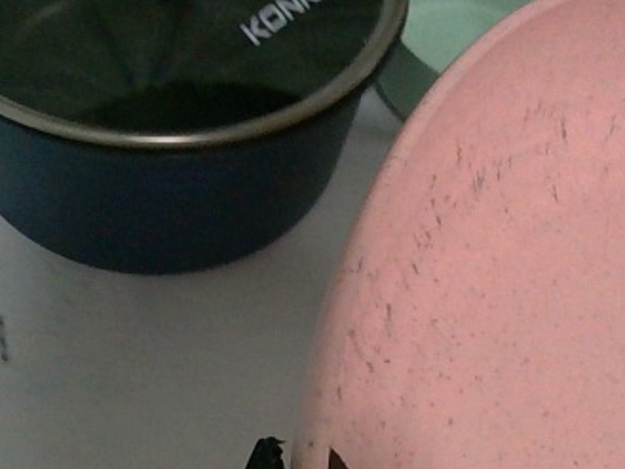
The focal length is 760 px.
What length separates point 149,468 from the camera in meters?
0.244

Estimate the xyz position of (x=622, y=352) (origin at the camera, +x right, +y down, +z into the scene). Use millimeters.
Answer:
(60, 23, 155)

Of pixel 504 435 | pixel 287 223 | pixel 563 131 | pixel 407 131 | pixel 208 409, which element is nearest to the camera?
pixel 407 131

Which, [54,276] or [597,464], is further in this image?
[54,276]

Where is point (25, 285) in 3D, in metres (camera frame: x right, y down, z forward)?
(-0.107, 0.019, 0.273)

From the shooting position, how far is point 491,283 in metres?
0.144

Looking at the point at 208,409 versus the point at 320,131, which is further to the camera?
the point at 208,409

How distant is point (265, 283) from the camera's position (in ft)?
0.964

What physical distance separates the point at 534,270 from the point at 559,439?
0.032 m

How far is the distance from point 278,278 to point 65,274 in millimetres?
82

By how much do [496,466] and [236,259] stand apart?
0.173 m

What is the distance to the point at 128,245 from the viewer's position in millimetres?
260

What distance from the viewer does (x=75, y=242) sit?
0.263m

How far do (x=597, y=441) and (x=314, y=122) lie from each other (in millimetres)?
121

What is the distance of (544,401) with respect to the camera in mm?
141

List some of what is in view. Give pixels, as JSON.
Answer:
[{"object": "dark pot", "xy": [143, 109]}]

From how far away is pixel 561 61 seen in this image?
155 millimetres

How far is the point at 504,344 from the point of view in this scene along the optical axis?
141mm
